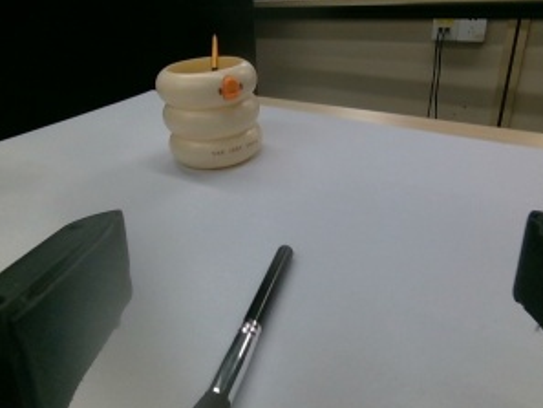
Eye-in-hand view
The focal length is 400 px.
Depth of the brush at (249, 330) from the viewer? Approximately 21.6 cm
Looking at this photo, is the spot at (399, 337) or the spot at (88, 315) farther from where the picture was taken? The spot at (399, 337)
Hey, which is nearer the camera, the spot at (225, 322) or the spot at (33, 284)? The spot at (33, 284)
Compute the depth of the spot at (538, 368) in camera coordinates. Approximately 18.7 cm
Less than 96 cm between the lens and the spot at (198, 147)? Yes
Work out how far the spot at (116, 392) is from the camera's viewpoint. Approximately 20.2 cm
